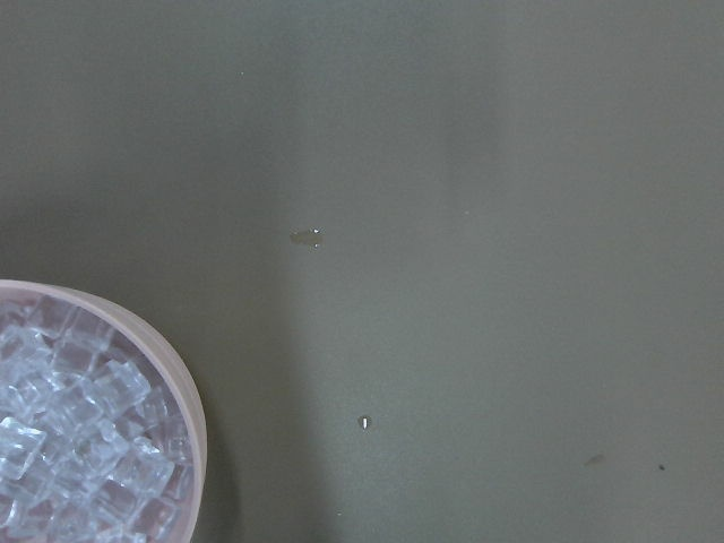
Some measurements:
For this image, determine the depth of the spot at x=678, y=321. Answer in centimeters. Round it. 37
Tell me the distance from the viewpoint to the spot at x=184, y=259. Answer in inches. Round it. 14
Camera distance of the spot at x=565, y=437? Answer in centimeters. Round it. 38
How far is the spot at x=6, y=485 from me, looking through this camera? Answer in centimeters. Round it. 30
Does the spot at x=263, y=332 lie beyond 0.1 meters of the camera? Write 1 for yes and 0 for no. 1
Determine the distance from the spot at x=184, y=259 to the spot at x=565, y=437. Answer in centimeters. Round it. 30
